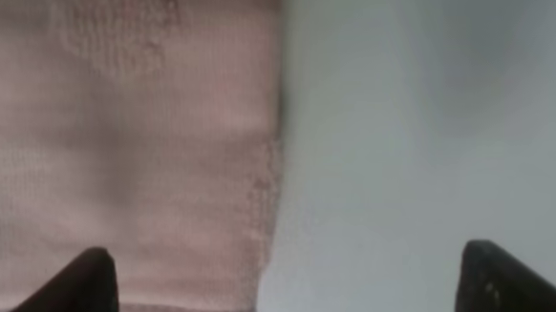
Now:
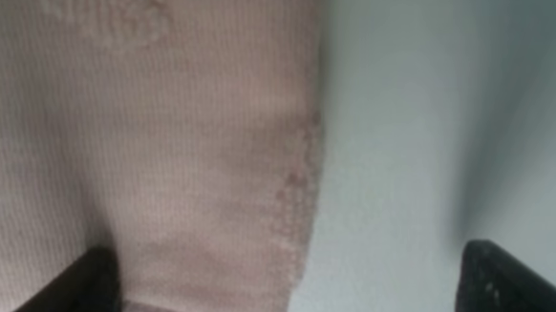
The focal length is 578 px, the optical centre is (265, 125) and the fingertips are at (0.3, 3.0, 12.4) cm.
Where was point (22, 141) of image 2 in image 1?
[39, 152]
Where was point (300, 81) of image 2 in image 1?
[263, 105]
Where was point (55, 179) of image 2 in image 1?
[63, 185]
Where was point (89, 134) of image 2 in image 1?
[93, 146]
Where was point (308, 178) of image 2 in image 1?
[271, 182]
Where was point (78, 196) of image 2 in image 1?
[81, 201]
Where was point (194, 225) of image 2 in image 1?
[176, 226]
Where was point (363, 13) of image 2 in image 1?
[314, 54]
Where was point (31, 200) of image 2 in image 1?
[40, 202]
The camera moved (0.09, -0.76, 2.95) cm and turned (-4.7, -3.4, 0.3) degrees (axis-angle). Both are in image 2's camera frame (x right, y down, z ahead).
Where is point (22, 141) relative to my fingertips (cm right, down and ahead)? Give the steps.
In image 1: (39, 152)
Lens distortion: small
Without the rotation = (39, 152) rotated by (4.7, 3.4, -0.3) degrees = (78, 106)
Parallax in x = 78 - 22 = 56 px
Pixels from centre = 78 - 265 = -187 px
Depth = (focal length * move right - pixels from centre * move ahead) / parallax = (578 * 0.09 - (-187) * 2.95) / 56 = (52.02 - (-551.65)) / 56 = 603.67 / 56 = 10.8 cm
Right of the camera = (x - centre x) * depth / focal length = (22 - 265) * 10.8 / 578 = -4.5 cm
Down from the camera = (y - centre y) * depth / focal length = (141 - 125) * 10.8 / 578 = 0.3 cm
From the fingertips = (right, down, depth) - fingertips = (-4.5, 0.3, 10.8) - (0.3, 3.0, 12.4) = (-4.8, -2.7, -1.6) cm
Between the fingers? no
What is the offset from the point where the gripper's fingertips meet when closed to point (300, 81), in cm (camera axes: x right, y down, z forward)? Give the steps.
In image 1: (263, 105)
Lens distortion: small
Without the rotation = (263, 105) rotated by (4.7, 3.4, -0.3) degrees = (297, 57)
Parallax in y = 57 - 81 = -24 px
Pixels from centre = 57 - 125 = -68 px
Depth = (focal length * move down - pixels from centre * move ahead) / parallax = (578 * (-0.76) - (-68) * 2.95) / (-24) = (-439.28 - (-200.6)) / (-24) = -238.68 / (-24) = 9.9 cm
Right of the camera = (x - centre x) * depth / focal length = (300 - 265) * 9.9 / 578 = 0.6 cm
Down from the camera = (y - centre y) * depth / focal length = (81 - 125) * 9.9 / 578 = -0.8 cm
From the fingertips = (right, down, depth) - fingertips = (0.6, -0.8, 9.9) - (0.3, 3.0, 12.4) = (0.3, -3.8, -2.5) cm
Between the fingers? no
